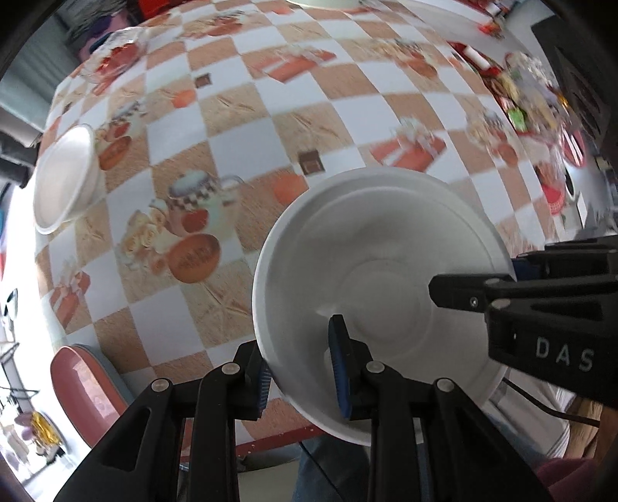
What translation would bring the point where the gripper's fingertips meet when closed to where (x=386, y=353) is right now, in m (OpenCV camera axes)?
(0.051, 0.021, 0.003)

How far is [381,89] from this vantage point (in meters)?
0.214

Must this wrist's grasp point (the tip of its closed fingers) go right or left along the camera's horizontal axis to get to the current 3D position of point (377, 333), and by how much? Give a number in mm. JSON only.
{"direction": "right", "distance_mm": 46}

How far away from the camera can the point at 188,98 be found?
19.8cm

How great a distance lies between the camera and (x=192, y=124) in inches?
7.75

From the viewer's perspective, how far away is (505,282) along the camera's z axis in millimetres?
84

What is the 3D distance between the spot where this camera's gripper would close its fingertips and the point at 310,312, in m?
0.013

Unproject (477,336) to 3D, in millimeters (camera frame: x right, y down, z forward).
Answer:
(107, 45, 114)

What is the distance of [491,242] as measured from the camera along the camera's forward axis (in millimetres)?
106

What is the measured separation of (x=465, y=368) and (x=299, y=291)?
112mm

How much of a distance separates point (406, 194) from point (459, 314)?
0.084 metres

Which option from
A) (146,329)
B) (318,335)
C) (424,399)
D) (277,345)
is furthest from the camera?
(146,329)

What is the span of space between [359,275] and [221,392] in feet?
0.341

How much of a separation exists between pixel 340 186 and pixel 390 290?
74 mm

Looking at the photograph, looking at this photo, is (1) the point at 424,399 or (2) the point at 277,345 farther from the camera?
(2) the point at 277,345

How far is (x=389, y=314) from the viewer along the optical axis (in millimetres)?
142

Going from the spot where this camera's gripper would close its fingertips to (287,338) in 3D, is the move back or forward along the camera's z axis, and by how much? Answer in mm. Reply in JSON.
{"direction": "back", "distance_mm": 28}

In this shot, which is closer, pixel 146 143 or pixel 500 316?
pixel 500 316

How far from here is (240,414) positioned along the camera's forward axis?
0.067 m

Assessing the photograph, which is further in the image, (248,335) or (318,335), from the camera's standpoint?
(248,335)

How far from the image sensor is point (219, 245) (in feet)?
0.634

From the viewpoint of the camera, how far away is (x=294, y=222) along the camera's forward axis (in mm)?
111

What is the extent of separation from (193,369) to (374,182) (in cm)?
20.8

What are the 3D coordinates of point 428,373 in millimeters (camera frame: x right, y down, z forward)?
(78, 69, 123)

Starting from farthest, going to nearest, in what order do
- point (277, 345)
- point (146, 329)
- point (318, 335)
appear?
point (146, 329) → point (318, 335) → point (277, 345)

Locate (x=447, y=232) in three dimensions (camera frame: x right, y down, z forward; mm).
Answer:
(86, -19, 123)
